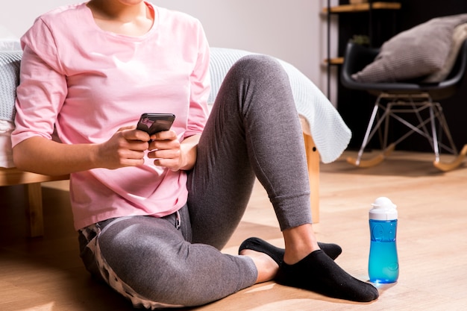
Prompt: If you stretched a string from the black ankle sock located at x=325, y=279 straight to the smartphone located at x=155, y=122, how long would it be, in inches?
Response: 22.2 in

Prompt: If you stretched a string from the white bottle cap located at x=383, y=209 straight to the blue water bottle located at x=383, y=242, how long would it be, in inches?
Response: 3.3 in

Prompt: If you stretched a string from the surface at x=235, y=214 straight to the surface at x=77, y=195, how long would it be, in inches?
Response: 15.3 in

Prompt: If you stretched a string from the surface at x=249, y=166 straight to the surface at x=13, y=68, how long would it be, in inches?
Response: 26.2 in

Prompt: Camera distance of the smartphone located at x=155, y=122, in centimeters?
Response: 218.7 cm

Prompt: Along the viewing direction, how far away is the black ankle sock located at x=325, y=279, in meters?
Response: 2.404 m

